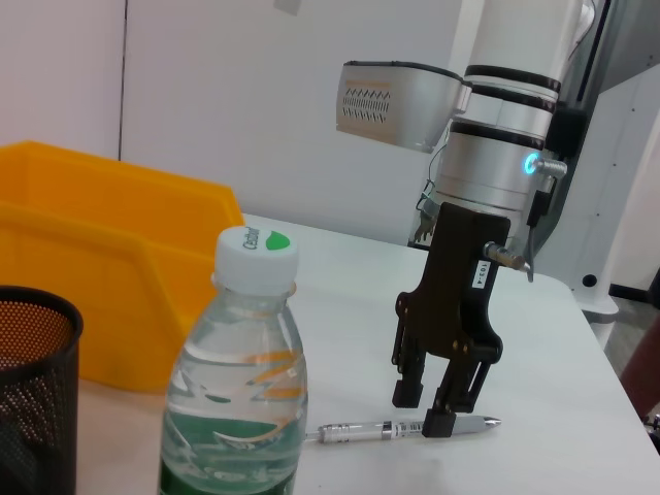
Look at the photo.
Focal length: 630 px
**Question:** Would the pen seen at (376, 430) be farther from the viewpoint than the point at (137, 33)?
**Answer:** no

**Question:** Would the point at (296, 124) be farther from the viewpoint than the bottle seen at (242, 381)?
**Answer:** yes

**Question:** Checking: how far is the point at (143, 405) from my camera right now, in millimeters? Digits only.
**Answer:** 421

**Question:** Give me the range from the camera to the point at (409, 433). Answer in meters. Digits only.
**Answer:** 0.432

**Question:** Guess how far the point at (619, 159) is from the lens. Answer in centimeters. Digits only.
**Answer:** 188.6

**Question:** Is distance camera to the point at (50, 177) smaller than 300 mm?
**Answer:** no

